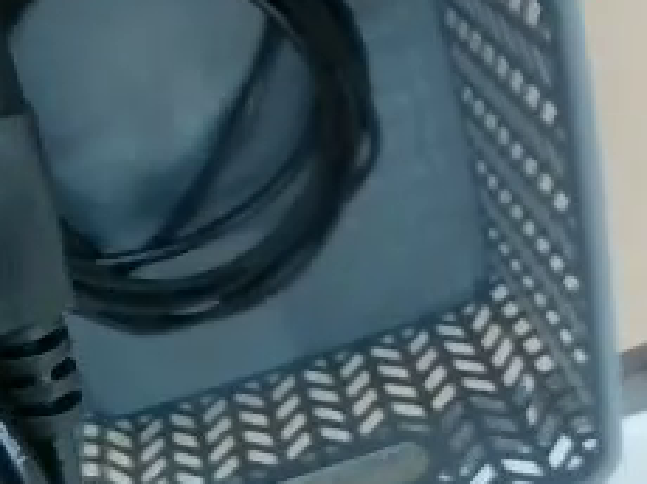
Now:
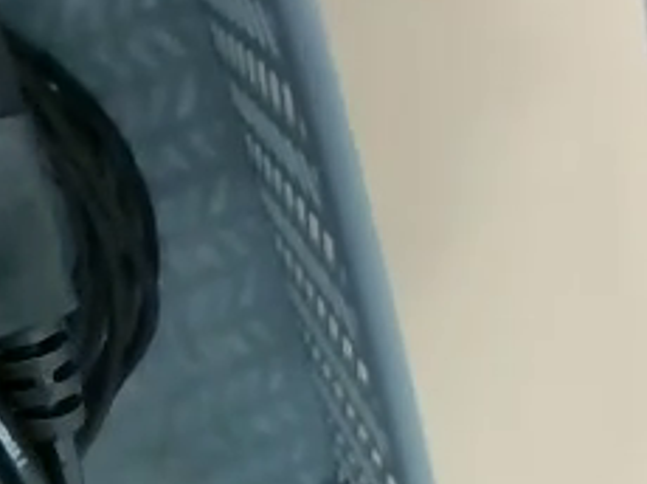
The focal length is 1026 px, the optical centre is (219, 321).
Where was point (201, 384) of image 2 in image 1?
[391, 202]
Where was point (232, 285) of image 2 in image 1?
[421, 124]
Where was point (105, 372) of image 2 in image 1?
[326, 195]
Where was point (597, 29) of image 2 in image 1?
out of view
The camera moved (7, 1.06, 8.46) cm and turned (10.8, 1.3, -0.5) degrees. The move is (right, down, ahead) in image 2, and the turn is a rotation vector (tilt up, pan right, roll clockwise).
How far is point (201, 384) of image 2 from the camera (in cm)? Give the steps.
In image 1: (391, 202)
Lens distortion: small
Without the rotation = (391, 202) rotated by (-10.8, -1.3, 0.5) degrees = (367, 398)
Disparity in x = 367 - 201 = 166 px
Pixels from centre = 367 - 219 = 148 px
Depth = (focal length * move right - pixels from centre * move ahead) / disparity = (1026 * 7 - 148 * 8.46) / 166 = (7182 - 1252.08) / 166 = 5929.92 / 166 = 35.7 cm
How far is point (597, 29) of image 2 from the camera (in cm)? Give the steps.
In image 1: out of view, so can't triangulate
Depth ≈ 32.1 cm
